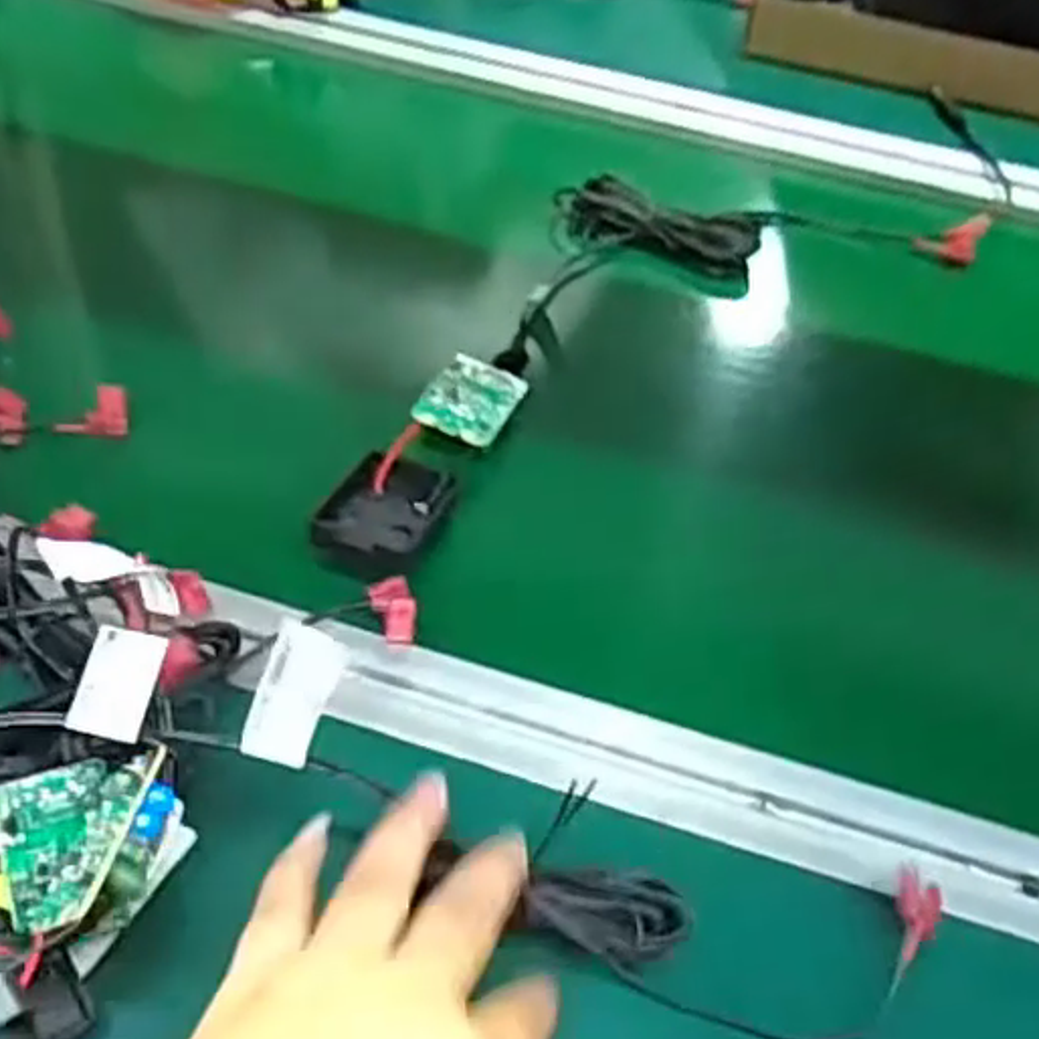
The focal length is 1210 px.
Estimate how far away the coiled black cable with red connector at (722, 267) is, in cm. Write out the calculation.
Edge pixels: (513, 332), (993, 217)
Actual span ≈ 25.0 cm
Span in the image = √((993 - 513)² + (332 - 217)²) = 494 px
Distance from the camera = focal length · actual span / span in the image = 1210 · 25.0 / 494 = 61.2 cm
